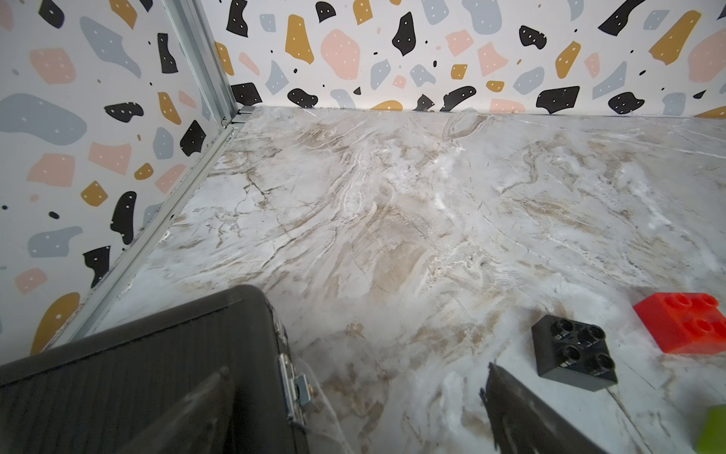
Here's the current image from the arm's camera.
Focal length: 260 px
my fingertips and the black case at pixel (117, 365), less than 10 inches apart? Reply YES or NO.
=> YES
